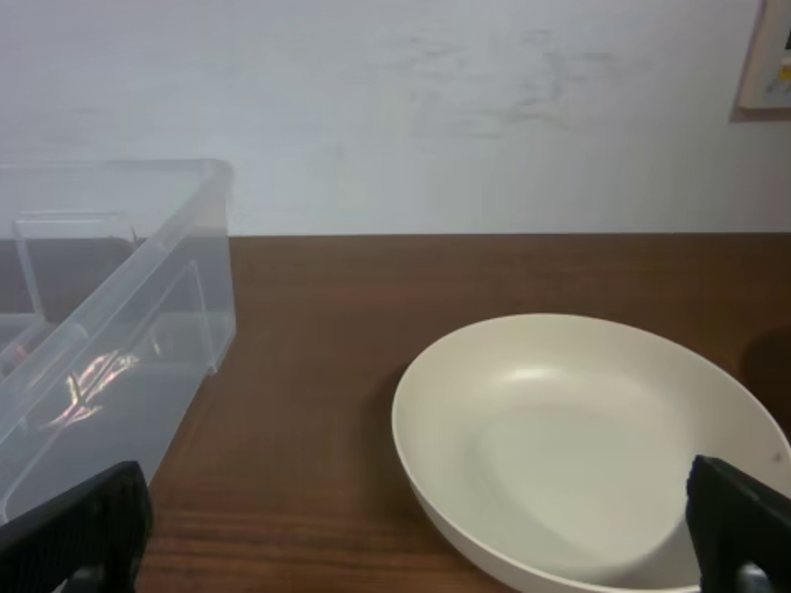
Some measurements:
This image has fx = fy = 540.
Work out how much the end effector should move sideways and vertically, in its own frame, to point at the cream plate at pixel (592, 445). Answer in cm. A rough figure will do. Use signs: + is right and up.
+11, -15

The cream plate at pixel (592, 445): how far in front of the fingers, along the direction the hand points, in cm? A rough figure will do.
19

